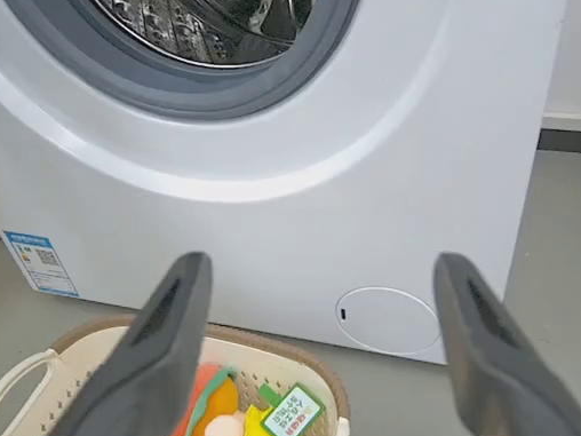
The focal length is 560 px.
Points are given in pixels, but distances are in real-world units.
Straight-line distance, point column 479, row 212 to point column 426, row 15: 17.1cm.
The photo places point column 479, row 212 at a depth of 47.7cm.
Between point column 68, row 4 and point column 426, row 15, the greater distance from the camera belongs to point column 68, row 4.
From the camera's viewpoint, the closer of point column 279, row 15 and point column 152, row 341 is point column 152, row 341.
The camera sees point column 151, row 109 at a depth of 54.4cm.
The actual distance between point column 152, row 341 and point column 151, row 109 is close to 48.4cm.
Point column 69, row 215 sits 65.7cm from the camera.
